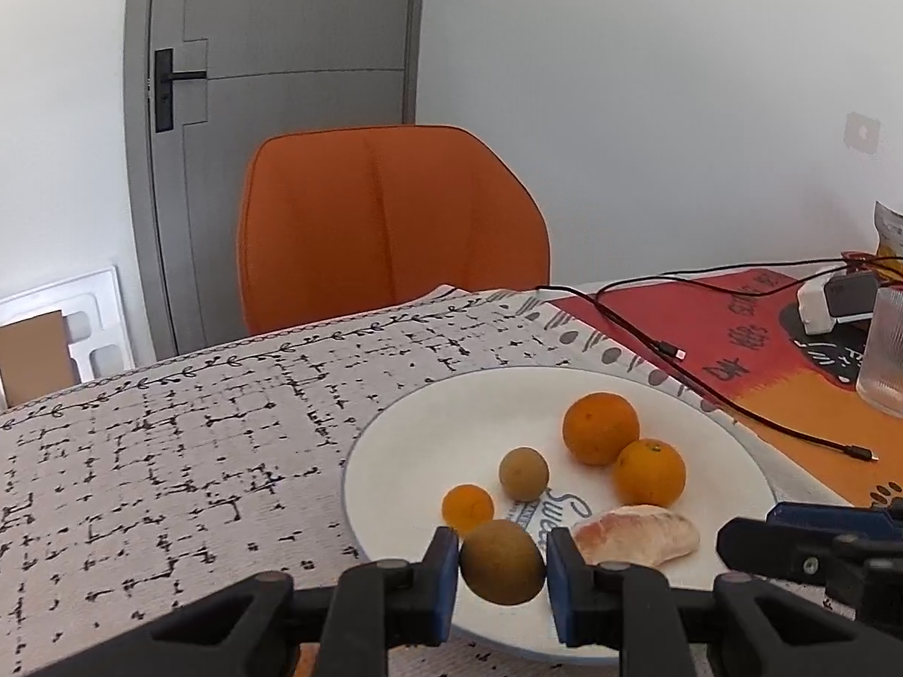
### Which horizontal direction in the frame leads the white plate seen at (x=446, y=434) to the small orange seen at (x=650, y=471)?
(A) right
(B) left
A

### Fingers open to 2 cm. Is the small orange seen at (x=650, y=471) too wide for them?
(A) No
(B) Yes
B

